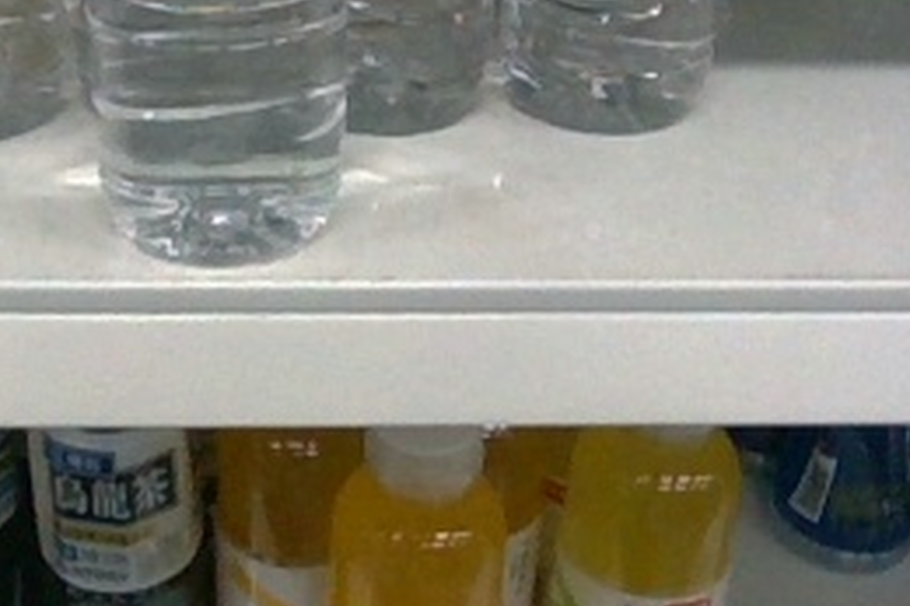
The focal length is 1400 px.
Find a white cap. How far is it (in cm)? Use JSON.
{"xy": [435, 464], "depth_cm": 46.8}
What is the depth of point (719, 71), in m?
0.46
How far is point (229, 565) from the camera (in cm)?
54.7
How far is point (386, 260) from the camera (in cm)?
35.7
